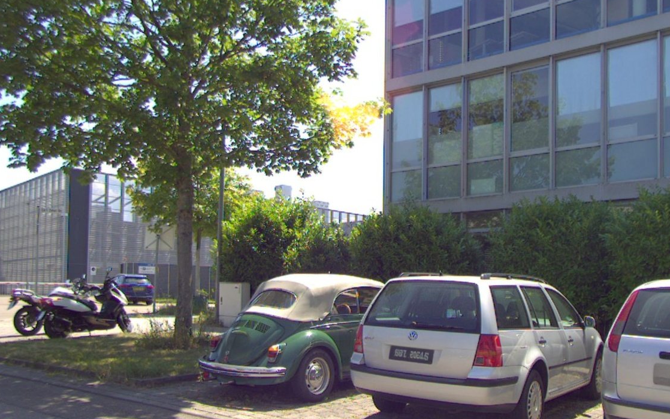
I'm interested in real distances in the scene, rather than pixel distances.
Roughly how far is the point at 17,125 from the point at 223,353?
612 cm

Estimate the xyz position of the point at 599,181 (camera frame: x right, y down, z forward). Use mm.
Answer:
(6252, -611, 14032)

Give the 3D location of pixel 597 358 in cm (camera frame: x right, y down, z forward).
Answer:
(212, 116, 466)

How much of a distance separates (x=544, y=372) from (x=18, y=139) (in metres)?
8.62

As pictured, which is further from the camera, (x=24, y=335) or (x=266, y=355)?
(x=24, y=335)

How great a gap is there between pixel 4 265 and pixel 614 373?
5612 cm

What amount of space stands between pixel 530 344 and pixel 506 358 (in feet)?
1.71

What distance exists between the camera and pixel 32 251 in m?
46.3

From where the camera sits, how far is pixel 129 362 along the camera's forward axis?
7526 mm

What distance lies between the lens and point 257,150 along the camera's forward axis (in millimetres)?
10533

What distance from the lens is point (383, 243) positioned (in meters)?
12.6

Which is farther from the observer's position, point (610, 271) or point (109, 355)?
point (610, 271)

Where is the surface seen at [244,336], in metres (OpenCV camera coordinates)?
(-1.05, 1.42, 6.74)

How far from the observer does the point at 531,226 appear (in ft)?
37.2

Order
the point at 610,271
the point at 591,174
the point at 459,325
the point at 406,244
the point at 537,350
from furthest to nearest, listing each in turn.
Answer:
1. the point at 591,174
2. the point at 406,244
3. the point at 610,271
4. the point at 537,350
5. the point at 459,325

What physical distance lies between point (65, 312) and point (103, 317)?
2.54ft

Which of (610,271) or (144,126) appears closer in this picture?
(144,126)

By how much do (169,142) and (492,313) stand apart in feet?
23.5

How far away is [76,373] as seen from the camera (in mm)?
7771

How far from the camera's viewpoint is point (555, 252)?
1116 centimetres

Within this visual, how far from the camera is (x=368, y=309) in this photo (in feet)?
18.1

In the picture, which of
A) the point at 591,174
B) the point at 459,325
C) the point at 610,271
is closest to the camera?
the point at 459,325

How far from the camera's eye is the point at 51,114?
401 inches
